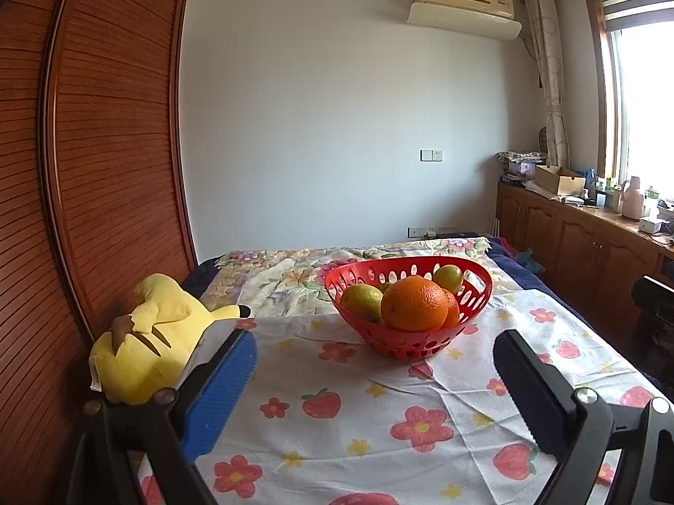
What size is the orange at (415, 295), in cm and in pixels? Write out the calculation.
Actual size ≈ 6.5 cm
Opposite edges: (415, 275), (415, 331)
Size in the image = 331 - 275 = 56 px
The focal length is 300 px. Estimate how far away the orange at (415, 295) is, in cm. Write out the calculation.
Depth = focal length · actual size / size in the image = 300 · 6.5 / 56 = 34.8 cm
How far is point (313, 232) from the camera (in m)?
2.25
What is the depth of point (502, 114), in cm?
209.3
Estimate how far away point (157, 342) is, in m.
0.50
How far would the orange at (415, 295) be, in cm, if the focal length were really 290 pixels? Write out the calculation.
Depth = focal length · actual size / size in the image = 290 · 6.5 / 56 = 33.7 cm
